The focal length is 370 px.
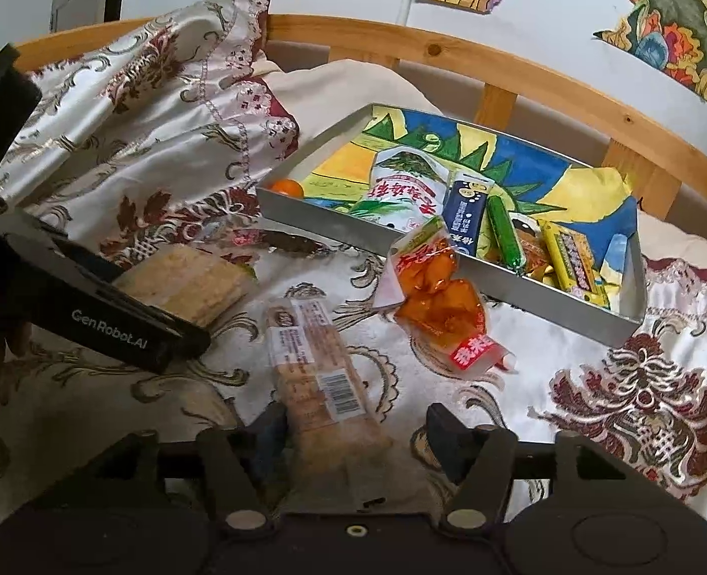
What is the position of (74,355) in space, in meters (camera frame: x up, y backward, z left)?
(-0.035, -0.168, 0.159)

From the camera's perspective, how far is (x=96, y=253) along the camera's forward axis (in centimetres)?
26.6

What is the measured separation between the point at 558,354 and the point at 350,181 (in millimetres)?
271

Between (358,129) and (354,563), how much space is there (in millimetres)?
493

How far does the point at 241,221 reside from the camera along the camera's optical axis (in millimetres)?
337

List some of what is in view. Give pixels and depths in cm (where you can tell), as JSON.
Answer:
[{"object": "long biscuit pack", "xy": [317, 370]}, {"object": "grey tray", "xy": [554, 303], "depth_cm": 25.0}, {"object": "wooden rail", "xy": [503, 64], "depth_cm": 41.8}, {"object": "orange snack pouch", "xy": [441, 290], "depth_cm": 24.6}]

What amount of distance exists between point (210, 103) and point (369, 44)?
0.272m

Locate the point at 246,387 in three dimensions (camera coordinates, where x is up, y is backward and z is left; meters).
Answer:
(-0.056, -0.203, 0.061)

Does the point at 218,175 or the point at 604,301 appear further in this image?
the point at 218,175

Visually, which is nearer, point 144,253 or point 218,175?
point 144,253

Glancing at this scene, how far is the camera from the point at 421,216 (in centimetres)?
33.0

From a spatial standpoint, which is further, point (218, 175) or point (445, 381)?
point (218, 175)

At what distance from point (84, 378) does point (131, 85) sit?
1.177ft

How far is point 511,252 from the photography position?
10.22 inches

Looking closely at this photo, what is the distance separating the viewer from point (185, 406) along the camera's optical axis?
15.9cm

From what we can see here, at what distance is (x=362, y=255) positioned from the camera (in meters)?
0.307

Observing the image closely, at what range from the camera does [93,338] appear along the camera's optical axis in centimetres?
11.0

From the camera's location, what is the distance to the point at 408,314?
0.253 m
